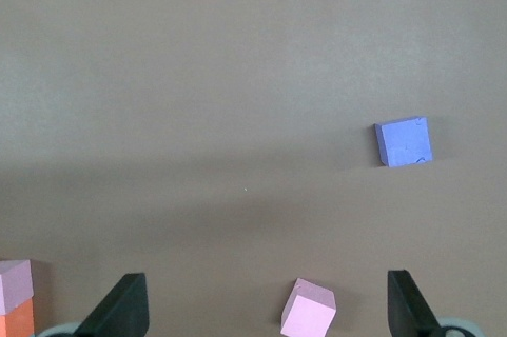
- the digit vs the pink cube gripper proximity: the digit
